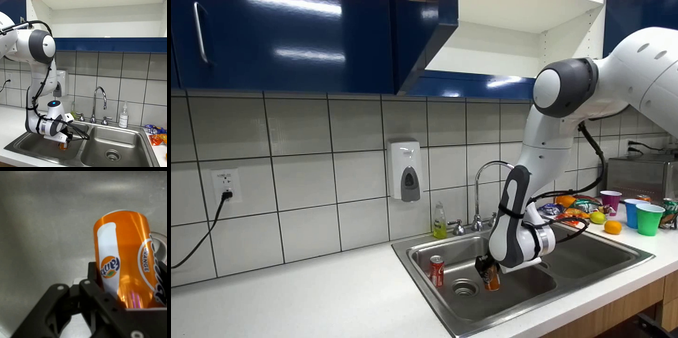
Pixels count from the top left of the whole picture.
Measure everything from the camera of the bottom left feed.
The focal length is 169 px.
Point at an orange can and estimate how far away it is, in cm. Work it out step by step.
Pixel: (128, 247)
Opposite edges: (97, 267), (155, 255)
Size in pixels = √((155 − 97)² + (267 − 255)²) = 59 px
Actual size ≈ 5.1 cm
Depth = focal length × actual size / size in pixels = 169 × 5.1 / 59 = 14.6 cm
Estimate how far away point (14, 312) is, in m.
0.208
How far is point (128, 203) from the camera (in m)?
0.212
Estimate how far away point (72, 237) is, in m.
0.249
